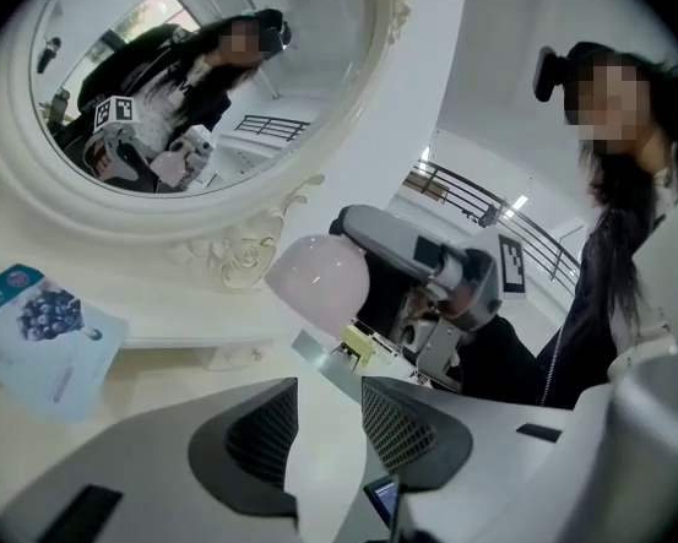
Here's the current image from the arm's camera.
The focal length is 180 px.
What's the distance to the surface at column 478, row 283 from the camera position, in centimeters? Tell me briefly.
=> The distance from the camera to the surface at column 478, row 283 is 12.4 centimeters.
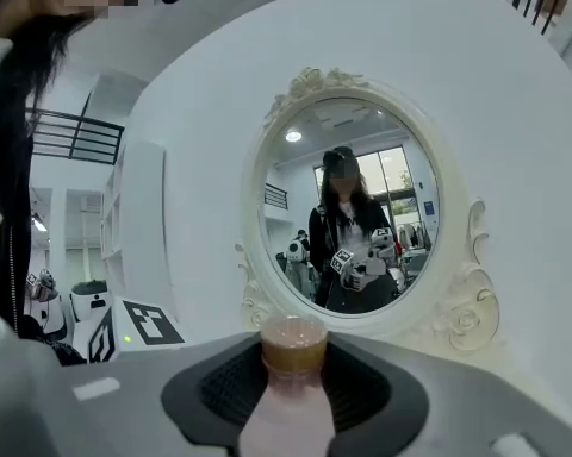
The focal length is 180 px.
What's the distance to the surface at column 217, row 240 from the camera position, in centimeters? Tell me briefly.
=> The distance from the camera to the surface at column 217, row 240 is 65.4 centimeters.
